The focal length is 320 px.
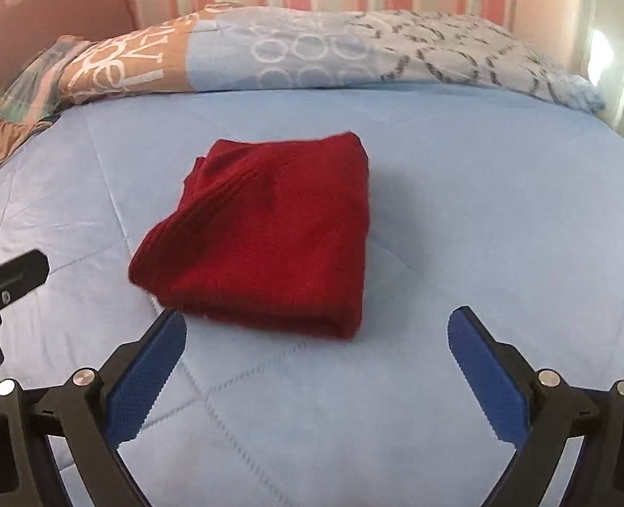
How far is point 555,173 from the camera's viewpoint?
1.454 ft

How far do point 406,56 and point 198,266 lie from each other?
27.16 inches

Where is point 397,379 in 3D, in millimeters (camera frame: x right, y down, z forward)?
(69, 106, 246)

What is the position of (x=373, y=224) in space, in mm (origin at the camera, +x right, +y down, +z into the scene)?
(73, -34, 377)

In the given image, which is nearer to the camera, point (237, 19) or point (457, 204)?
point (457, 204)

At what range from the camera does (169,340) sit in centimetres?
10.0

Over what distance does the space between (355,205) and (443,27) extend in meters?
0.877

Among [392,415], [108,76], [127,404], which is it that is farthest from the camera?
[108,76]

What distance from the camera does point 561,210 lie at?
0.377 meters

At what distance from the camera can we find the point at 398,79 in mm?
670

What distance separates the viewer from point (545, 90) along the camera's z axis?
64.0cm

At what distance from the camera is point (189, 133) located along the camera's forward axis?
0.572 metres

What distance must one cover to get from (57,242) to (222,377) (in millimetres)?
334

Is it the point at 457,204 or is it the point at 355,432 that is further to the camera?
the point at 457,204

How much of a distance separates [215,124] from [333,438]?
58.1 centimetres

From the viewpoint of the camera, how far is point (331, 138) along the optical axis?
1.306 feet

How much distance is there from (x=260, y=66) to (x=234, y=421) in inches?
29.29

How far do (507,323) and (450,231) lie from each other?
13.6cm

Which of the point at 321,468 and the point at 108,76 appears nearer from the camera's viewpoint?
the point at 321,468

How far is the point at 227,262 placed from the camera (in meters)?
0.278

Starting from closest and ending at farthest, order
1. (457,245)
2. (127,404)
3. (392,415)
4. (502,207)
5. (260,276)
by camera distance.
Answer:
1. (127,404)
2. (392,415)
3. (260,276)
4. (457,245)
5. (502,207)

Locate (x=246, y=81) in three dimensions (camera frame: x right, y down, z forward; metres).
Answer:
(-0.166, -0.423, 0.706)

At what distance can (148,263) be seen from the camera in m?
0.266
